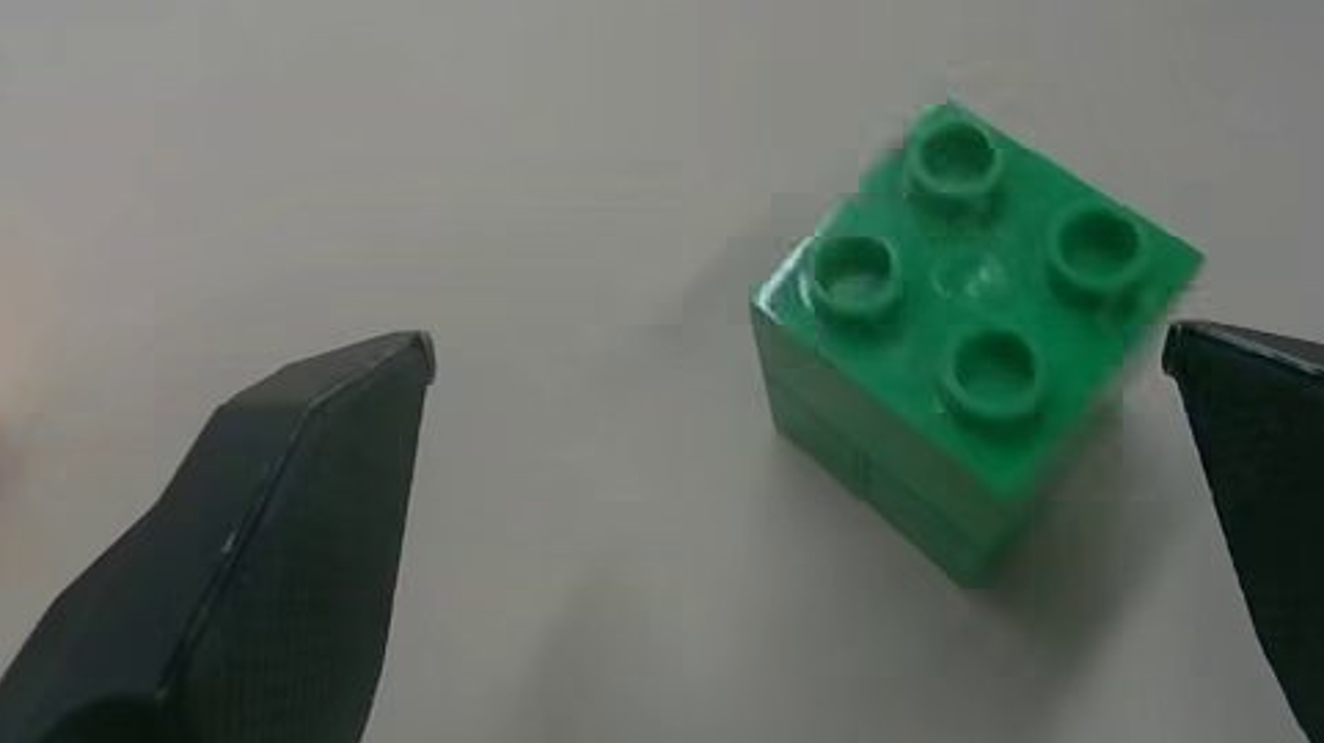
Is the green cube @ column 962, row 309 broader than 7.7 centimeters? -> No.
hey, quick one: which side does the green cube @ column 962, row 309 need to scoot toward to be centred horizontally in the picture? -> left
